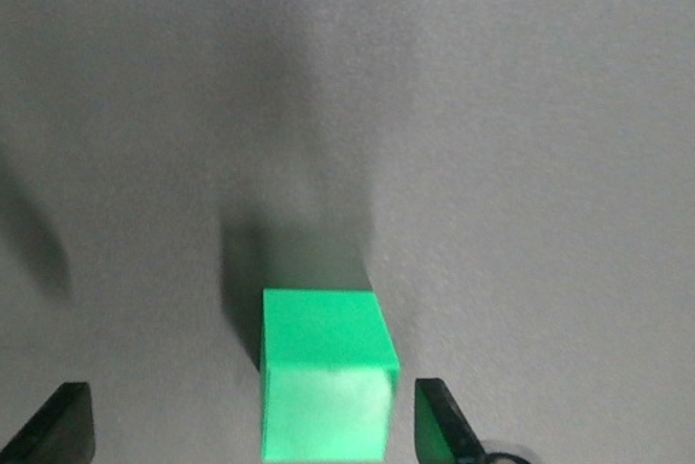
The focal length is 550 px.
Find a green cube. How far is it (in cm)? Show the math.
Position in the image: (321, 380)
Opposite edges: (329, 291), (329, 463)
Span in pixels = 463 − 291 = 172 px
True span ≈ 4.8 cm
Distance = focal length × true span ÷ span in pixels = 550 × 4.8 ÷ 172 = 15.3 cm
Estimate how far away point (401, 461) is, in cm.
20.2
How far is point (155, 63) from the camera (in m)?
0.136
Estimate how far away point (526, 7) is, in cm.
13.6
